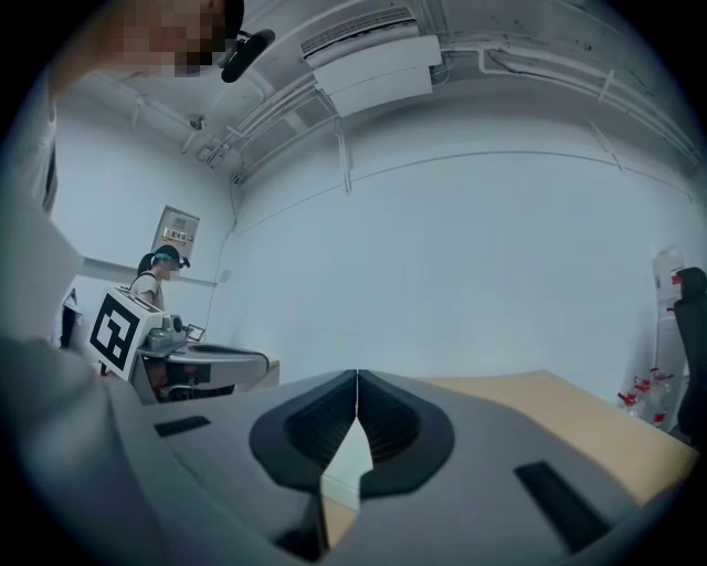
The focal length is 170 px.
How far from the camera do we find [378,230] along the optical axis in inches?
41.40

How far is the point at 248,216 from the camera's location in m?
1.797

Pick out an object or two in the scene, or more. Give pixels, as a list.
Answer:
- green book (348, 459)

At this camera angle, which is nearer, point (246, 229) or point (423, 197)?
point (423, 197)

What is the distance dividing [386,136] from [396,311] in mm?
1443

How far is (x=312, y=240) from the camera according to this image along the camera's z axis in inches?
49.92

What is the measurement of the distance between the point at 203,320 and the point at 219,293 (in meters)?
0.375

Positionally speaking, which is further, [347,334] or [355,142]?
[355,142]

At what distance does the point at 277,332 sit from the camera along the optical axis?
1.283 metres

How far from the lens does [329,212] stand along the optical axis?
124.0cm

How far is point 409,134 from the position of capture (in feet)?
3.505

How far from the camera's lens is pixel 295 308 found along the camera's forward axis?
4.049ft

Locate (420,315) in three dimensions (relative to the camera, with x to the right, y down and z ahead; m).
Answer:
(0.355, 0.175, 0.874)

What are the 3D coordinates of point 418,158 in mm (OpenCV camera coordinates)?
(453, -908, 1006)

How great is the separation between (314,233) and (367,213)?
0.449 metres

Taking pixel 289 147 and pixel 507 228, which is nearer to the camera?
pixel 507 228

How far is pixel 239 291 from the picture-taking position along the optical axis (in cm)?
162.0

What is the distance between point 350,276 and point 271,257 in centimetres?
86.9
